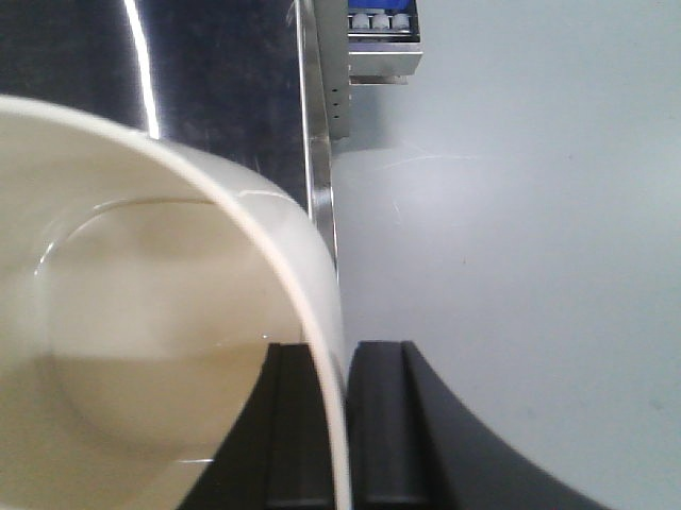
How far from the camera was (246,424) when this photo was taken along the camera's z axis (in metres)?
0.09

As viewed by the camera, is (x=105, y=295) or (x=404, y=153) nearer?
(x=105, y=295)

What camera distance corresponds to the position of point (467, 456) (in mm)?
75

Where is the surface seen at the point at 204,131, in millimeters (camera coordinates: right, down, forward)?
(-74, -59, 291)

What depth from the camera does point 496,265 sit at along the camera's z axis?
1.06 meters

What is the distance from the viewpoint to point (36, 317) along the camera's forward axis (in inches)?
6.82

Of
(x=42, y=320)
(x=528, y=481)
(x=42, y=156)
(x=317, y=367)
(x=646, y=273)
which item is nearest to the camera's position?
(x=528, y=481)

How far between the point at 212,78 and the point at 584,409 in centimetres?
96.3

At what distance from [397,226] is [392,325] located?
0.664 ft

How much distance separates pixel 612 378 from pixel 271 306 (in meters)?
1.01

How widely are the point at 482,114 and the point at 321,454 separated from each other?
3.741 feet

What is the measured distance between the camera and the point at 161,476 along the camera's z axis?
170 mm

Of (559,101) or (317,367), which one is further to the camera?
(559,101)

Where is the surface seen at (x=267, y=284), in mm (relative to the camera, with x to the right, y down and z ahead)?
(-25, 16, 181)

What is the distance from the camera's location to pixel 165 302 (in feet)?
0.60

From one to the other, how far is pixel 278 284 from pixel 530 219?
0.99 meters

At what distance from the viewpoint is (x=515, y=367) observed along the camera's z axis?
101.3 centimetres

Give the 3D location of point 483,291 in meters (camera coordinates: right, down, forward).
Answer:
(0.285, 0.107, 1.047)

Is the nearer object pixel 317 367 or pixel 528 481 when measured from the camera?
pixel 528 481

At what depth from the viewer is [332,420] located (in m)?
0.09

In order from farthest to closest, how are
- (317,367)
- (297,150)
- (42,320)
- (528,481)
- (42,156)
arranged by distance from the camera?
(297,150), (42,320), (42,156), (317,367), (528,481)

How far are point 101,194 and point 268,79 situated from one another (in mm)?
159

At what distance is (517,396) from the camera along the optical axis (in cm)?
100.0
